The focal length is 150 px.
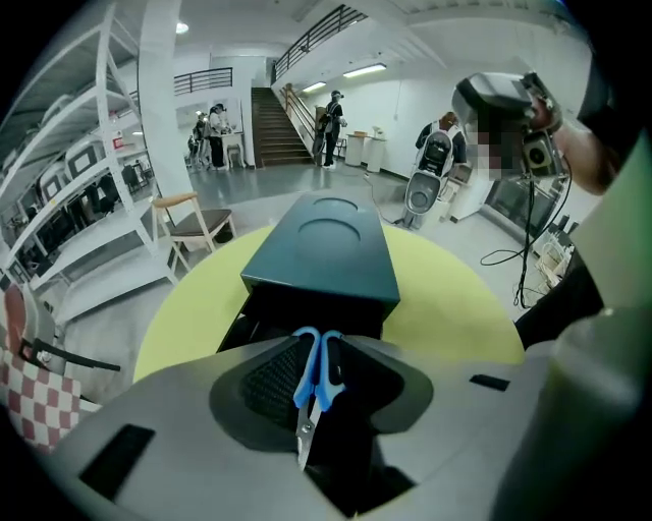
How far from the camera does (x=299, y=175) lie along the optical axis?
2286mm

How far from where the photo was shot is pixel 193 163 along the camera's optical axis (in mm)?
3088

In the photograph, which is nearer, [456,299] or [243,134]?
[456,299]

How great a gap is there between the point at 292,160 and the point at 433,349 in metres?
3.85

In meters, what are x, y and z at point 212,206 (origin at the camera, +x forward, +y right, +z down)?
(1.365, -1.160, -0.570)

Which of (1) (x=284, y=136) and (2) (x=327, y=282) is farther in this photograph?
(1) (x=284, y=136)

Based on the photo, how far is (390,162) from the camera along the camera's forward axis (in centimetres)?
291.6

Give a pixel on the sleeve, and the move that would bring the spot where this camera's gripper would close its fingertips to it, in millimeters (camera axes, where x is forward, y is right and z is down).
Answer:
(326, 249), offset (58, -4, -65)

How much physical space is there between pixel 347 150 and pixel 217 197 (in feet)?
10.42

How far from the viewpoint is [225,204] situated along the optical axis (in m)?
1.40

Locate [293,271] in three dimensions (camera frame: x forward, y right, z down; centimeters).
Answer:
(14.2, -2.7, 1.0)

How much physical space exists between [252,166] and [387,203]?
8.893ft

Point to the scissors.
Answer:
(318, 369)

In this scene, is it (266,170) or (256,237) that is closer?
(256,237)

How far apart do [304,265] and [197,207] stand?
0.90m

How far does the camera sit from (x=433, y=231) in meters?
1.81

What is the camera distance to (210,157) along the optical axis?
269.7cm

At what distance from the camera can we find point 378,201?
2366 millimetres

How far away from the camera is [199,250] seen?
1298 mm
